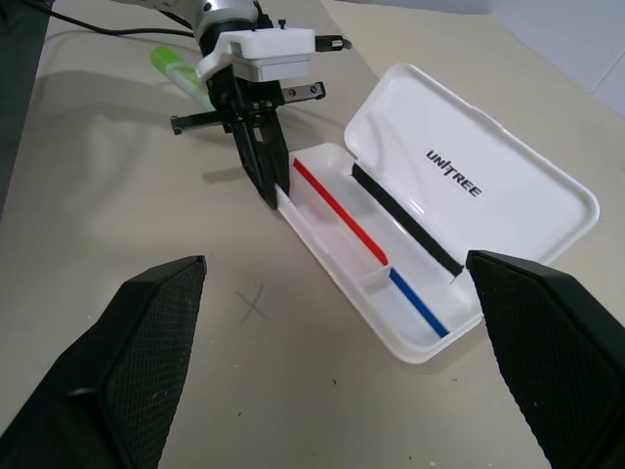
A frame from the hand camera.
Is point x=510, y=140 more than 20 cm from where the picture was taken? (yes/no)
yes

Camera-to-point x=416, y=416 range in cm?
22.6

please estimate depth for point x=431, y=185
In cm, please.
30.6

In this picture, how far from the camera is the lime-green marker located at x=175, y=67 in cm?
38.1

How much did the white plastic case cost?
I can't tell what the case cost from this photo.

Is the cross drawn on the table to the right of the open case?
No, the cross is to the left of the open case.

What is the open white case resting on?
The open white case is resting on a beige table surface.

